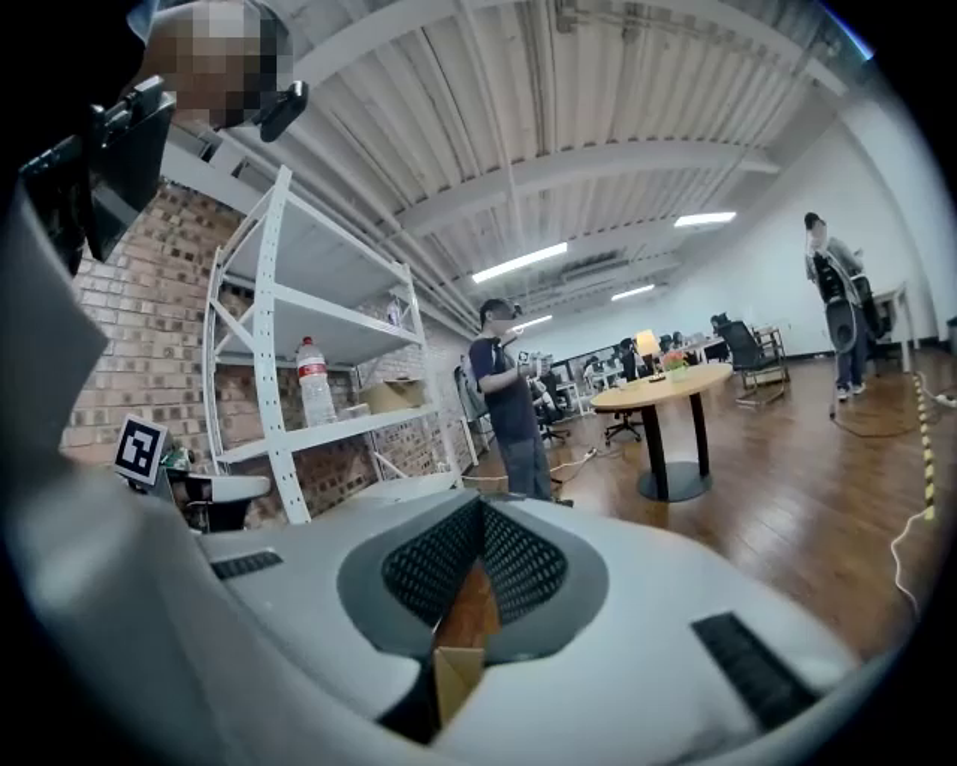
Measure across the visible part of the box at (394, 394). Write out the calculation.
True span ≈ 29.4 cm
Endpoints: (361, 400), (423, 390)
Span in pixels = √((423 - 361)² + (400 - 390)²) = 63 px
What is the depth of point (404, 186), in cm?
164.2
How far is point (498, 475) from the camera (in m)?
2.609
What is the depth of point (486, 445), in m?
4.065
